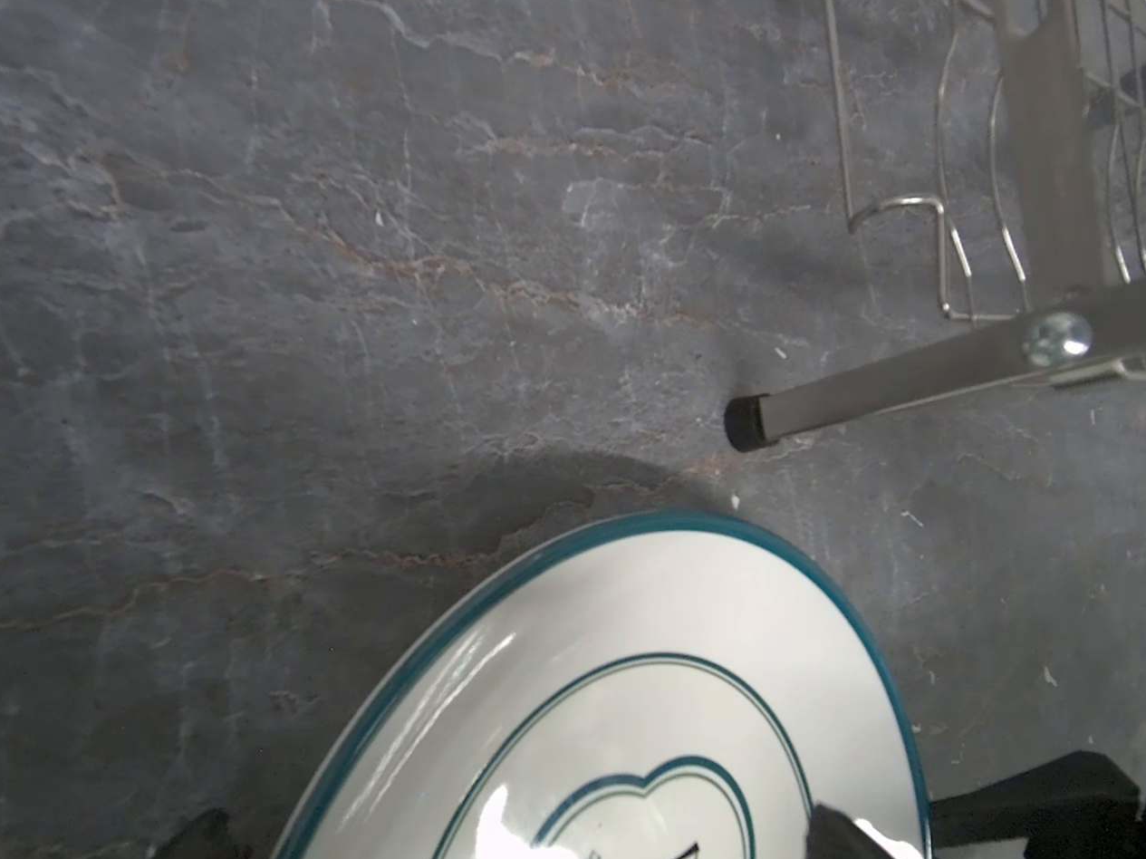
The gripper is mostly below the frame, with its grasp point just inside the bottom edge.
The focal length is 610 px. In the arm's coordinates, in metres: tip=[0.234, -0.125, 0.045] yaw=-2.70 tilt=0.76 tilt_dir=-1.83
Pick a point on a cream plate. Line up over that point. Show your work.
Cream plate: pixel (540, 855)
Spot straight below the gripper: (447, 783)
Offset right in the image ≈ 0.026 m
Offset up in the image ≈ -0.021 m
Image right, in the arm's axes = (cos(yaw), sin(yaw)) = (cos(-2.70), sin(-2.70)) = (-0.904, -0.427)
Image up, in the arm's axes = (-sin(yaw), cos(yaw)) = (0.427, -0.904)
Move = offset right * image right + offset up * image up = 0.026 * (-0.904, -0.427) + (-0.021) * (0.427, -0.904) = (-0.032, 0.008) m
Target = tip + move = (0.234, -0.125) + (-0.032, 0.008) = (0.202, -0.117) m
Distance to move = sqrt((-0.032)^2 + 0.008^2) = 0.033 m
Lined up to begin with (within 0.02 m)? 0.033 >= 0.02, so no
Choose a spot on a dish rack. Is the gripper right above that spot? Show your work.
Dish rack: pixel (1138, 293)
Spot straight below the gripper: (447, 783)
Offset right in the image ≈ 0.093 m
Offset up in the image ≈ 0.083 m
Image right, in the arm's axes = (cos(yaw), sin(yaw)) = (cos(-2.70), sin(-2.70)) = (-0.904, -0.427)
Image up, in the arm's axes = (-sin(yaw), cos(yaw)) = (0.427, -0.904)
Move = offset right * image right + offset up * image up = 0.093 * (-0.904, -0.427) + 0.083 * (0.427, -0.904) = (-0.049, -0.115) m
Target = tip + move = (0.234, -0.125) + (-0.049, -0.115) = (0.185, -0.240) m
Distance to move = sqrt((-0.049)^2 + (-0.115)^2) = 0.125 m
Lined up (within 0.02 m)? 0.125 >= 0.02, so no
